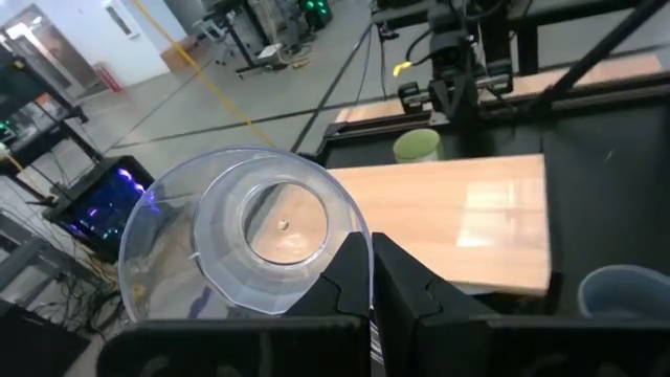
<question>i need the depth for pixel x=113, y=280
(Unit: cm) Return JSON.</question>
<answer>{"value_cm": 217.6}</answer>
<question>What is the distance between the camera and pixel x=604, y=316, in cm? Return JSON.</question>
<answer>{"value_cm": 39.3}</answer>
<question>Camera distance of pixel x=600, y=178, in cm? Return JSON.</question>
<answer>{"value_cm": 54.6}</answer>
